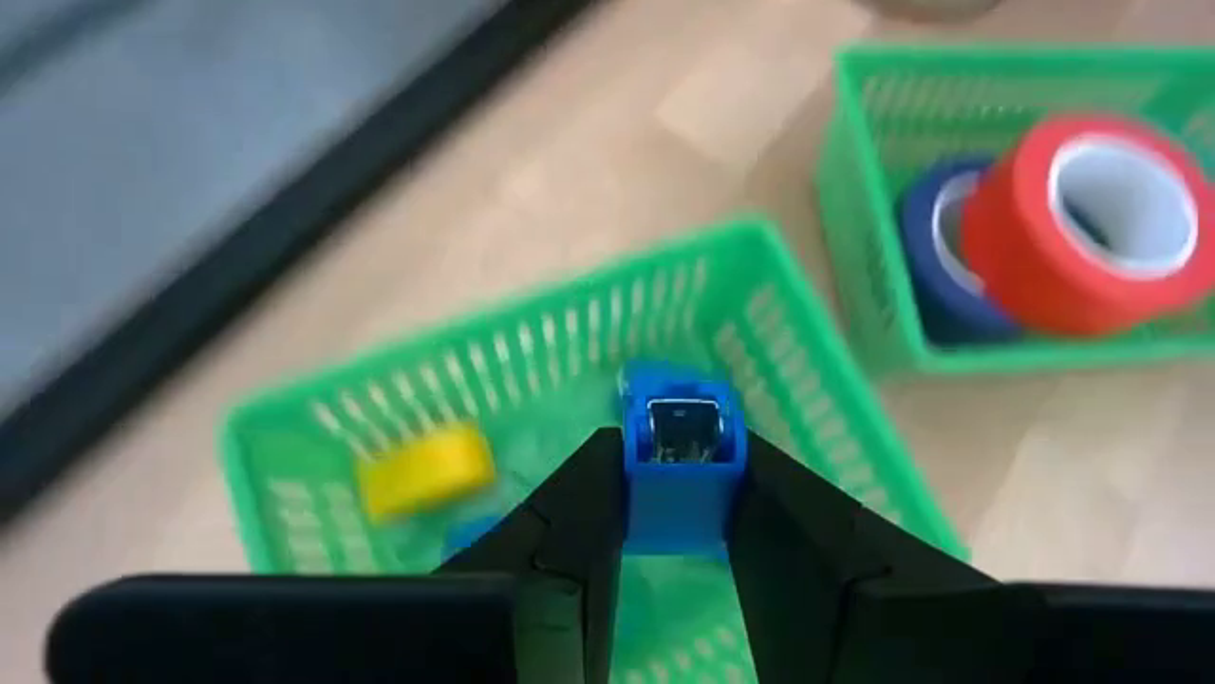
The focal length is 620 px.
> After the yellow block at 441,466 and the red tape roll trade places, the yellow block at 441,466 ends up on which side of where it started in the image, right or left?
right
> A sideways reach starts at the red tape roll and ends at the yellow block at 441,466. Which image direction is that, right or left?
left
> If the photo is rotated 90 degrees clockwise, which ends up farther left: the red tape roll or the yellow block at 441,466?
the yellow block
